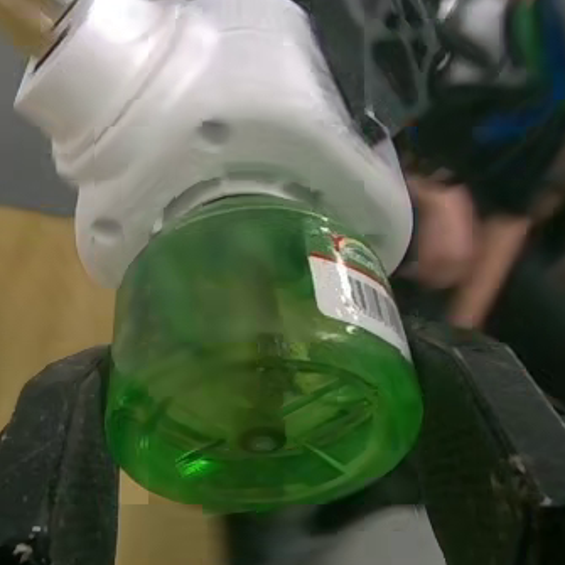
The depth of the green translucent liquid bottle is 82 mm.
The true width of the green translucent liquid bottle is 38 mm.
